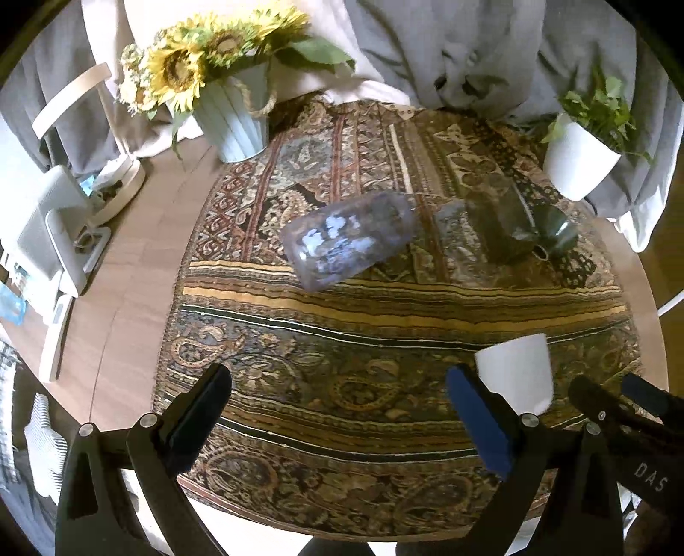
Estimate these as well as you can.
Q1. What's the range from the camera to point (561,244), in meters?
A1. The depth is 0.236 meters.

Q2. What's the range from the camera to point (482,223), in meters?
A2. The depth is 0.274 meters.

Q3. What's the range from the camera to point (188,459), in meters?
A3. The depth is 0.063 meters.

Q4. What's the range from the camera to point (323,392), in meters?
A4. The depth is 0.214 meters.

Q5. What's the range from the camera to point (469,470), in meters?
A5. The depth is 0.170 meters.

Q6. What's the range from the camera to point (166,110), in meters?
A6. The depth is 0.422 meters.

